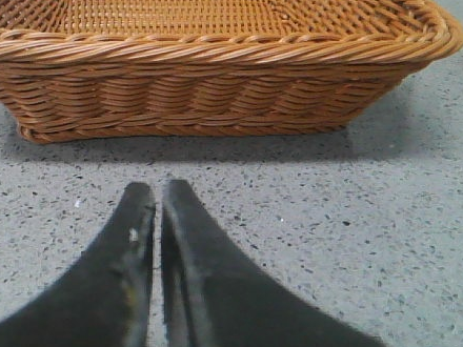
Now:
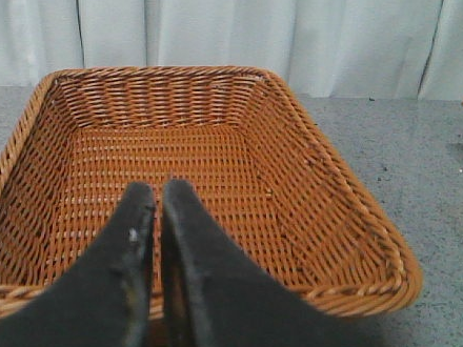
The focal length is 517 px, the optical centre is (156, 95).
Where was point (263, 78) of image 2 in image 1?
out of view
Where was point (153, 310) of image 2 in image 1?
on the gripper
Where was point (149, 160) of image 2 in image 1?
out of view
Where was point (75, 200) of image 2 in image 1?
[75, 25]
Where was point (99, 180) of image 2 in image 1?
[101, 10]
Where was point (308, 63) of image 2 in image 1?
out of view
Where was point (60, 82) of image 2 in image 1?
out of view
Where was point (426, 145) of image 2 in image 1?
out of view
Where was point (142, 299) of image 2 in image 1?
on the gripper
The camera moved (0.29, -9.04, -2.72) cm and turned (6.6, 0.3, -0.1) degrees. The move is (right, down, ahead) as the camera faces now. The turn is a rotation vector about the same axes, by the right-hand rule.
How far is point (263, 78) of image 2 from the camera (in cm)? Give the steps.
In image 1: out of view, so can't triangulate
Estimated depth ≈ 52.7 cm
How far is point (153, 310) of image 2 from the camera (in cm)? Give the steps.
In image 1: it moves with the camera, so can't triangulate
Estimated depth ≈ 6.1 cm
